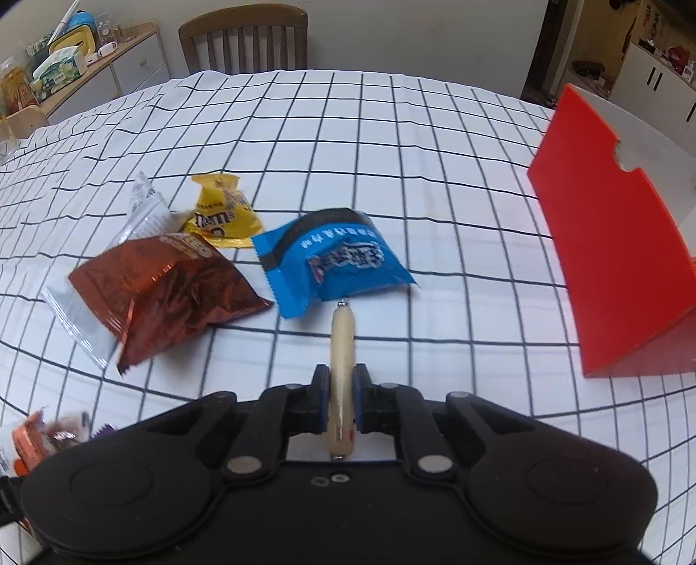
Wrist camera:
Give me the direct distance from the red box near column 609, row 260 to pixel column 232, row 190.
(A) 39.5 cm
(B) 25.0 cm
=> (B)
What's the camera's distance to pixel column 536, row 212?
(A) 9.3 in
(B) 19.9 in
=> (A)
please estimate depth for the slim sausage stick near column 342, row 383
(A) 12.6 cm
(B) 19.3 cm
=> (A)
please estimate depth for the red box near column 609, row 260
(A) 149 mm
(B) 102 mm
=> (A)
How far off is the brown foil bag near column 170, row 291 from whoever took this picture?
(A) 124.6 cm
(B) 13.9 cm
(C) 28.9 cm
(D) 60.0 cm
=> (B)
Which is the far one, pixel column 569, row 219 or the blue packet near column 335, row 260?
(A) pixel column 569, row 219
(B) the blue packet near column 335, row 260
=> (A)
